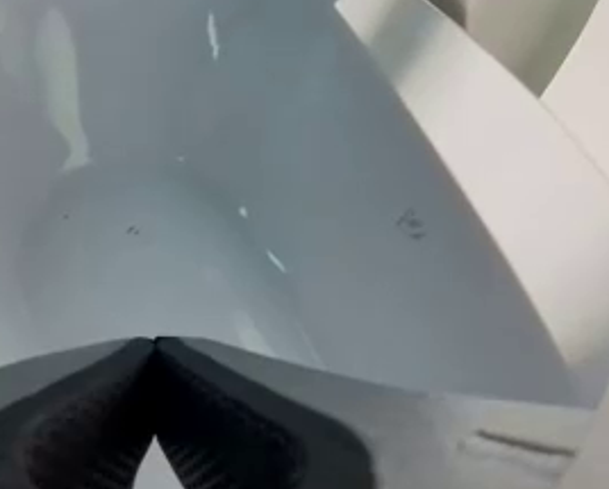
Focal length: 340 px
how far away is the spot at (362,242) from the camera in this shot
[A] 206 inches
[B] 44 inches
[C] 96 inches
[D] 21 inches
D

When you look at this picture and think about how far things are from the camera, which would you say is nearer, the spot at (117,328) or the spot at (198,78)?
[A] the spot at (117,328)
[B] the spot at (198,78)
A

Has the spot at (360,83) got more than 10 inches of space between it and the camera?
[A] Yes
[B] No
A

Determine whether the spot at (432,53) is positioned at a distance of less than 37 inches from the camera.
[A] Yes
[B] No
A

